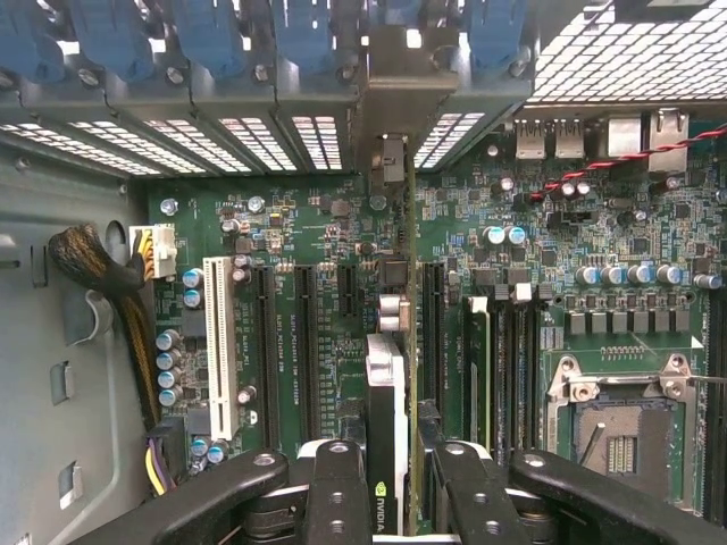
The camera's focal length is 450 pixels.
How far away from the viewer does the point at (586, 183) sit in millimeters? No need to be exact. Answer in JSON.
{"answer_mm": 208}

How far away from the viewer does the point at (244, 433) sit in millimeters? No need to be exact. Answer in JSON.
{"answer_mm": 221}

How far away from the viewer does the point at (226, 296) sit in millimeters? No need to be exact. Answer in JSON.
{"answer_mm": 207}

How far away from the viewer does the point at (495, 47) sit in millimeters? No need to be exact. Answer in JSON.
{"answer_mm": 96}

How far away from the viewer does the point at (116, 348) sit in millimeters? No need to be exact. Answer in JSON.
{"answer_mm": 197}

How far away from the viewer does the point at (49, 301) sit in millimeters? No need to be exact. Answer in JSON.
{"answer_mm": 155}

depth of the point at (702, 232)
Answer in millimeters. No need to be exact. Answer in JSON.
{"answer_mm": 219}

How far is the point at (226, 296) from the point at (702, 232) in millimeters? No need to be exact. Answer in JSON.
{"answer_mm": 234}

